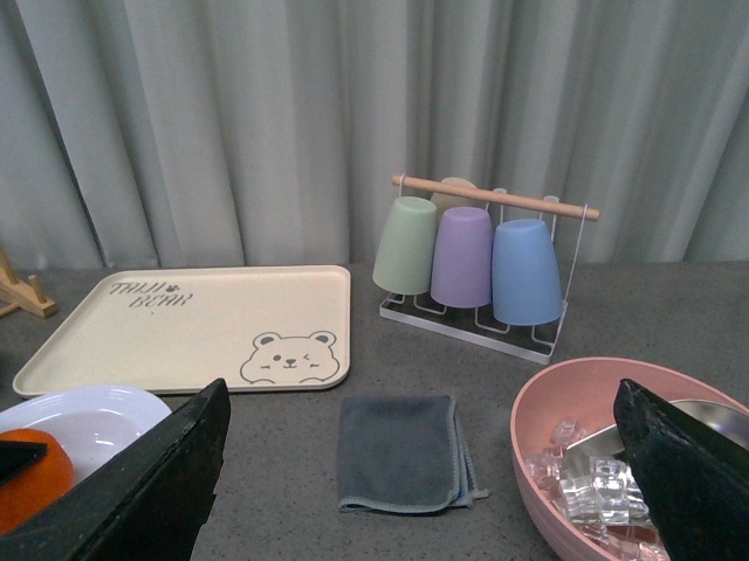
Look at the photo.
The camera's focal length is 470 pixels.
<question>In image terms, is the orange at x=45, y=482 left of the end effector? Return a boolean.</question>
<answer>true</answer>
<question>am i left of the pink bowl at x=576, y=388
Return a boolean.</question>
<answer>true</answer>
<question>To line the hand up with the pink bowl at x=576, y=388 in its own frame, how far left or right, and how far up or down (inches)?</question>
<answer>6.8 in to the right; 8.7 in down</answer>
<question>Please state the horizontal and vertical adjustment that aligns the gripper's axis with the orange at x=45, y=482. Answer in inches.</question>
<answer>10.6 in to the left; 9.7 in down</answer>
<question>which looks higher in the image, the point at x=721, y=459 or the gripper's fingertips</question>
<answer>the gripper's fingertips</answer>
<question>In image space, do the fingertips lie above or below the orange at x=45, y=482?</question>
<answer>above</answer>
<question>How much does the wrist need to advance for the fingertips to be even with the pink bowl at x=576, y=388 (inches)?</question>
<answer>9.6 in</answer>
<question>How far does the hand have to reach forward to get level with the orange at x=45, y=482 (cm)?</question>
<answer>16.0 cm</answer>
